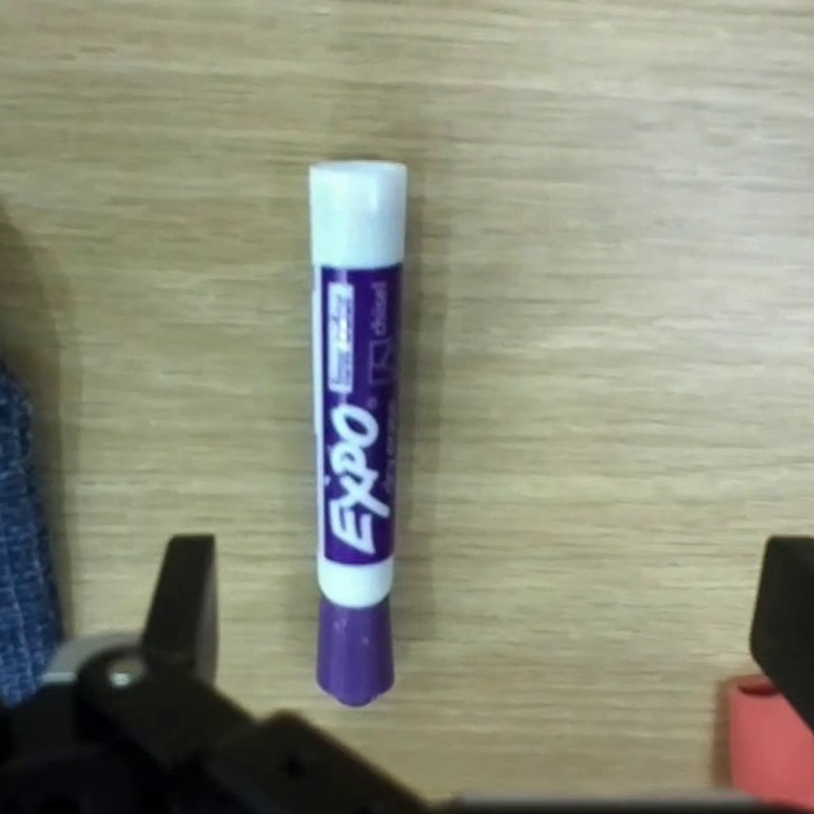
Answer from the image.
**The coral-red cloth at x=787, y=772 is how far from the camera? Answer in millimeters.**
The camera is 247 millimeters from the coral-red cloth at x=787, y=772.

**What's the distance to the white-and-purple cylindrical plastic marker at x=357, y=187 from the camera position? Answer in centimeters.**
I'd say 18.3 centimeters.

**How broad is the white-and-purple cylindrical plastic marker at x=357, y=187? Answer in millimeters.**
Looks like 16 millimeters.

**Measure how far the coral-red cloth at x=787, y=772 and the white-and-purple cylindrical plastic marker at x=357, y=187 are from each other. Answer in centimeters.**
Around 18.0 centimeters, point to point.

